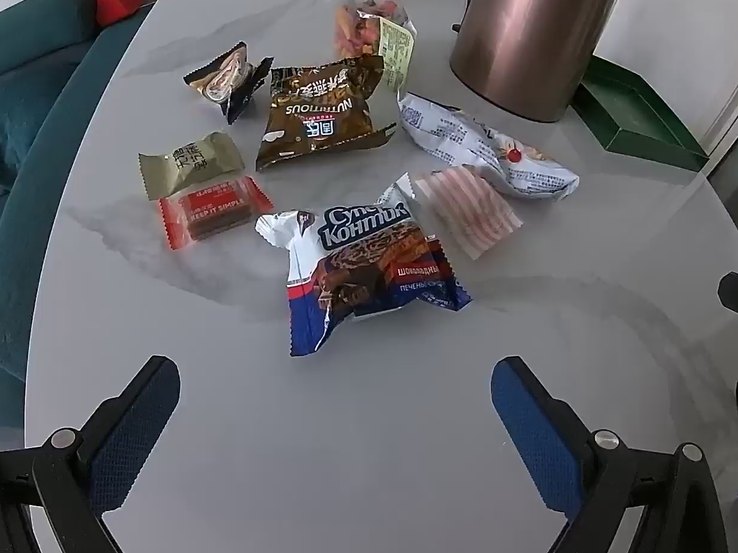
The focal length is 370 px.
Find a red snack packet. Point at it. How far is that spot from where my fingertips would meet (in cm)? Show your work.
Where the fingertips would meet: pixel (330, 345), depth ≈ 13.1 cm
Red snack packet: pixel (192, 218), depth ≈ 19.2 cm
Ahead = object depth − fingertip depth = 19.2 − 13.1 = 6.1 cm
Right of the fingertips ≈ -7.6 cm
Down from the fingertips ≈ -5.2 cm
Total distance = √(ahead² + right² + down²) = √(6.1² + (-7.6)² + (-5.2)²) = 11.0 cm
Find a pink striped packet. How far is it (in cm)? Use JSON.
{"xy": [479, 218], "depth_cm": 21.3}
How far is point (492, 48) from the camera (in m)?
0.282
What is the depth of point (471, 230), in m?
0.213
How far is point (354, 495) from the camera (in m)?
0.139
